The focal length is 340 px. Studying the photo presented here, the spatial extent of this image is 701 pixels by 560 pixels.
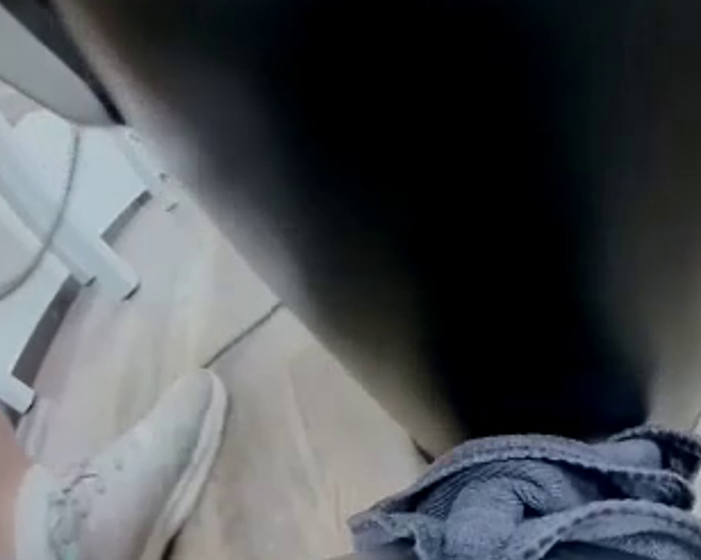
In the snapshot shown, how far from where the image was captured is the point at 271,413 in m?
0.31

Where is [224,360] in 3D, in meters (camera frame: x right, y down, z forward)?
(-0.148, 0.086, 0.408)

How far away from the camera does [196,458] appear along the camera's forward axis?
0.29m

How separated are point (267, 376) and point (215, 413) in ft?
0.20

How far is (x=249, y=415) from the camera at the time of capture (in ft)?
1.05

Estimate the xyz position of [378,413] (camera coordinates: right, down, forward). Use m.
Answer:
(0.017, 0.098, 0.247)

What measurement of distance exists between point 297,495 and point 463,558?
20.0cm

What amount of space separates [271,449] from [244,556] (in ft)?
0.28

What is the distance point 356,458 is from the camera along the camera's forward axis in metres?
0.23

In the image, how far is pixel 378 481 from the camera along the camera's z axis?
0.21 meters

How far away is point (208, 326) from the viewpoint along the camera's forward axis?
49.1 centimetres

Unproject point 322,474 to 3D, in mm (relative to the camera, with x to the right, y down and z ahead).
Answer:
(-28, 137, 233)

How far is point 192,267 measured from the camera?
0.72 meters

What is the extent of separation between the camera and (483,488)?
7.9cm

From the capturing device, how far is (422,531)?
7.9cm

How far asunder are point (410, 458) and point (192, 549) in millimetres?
213
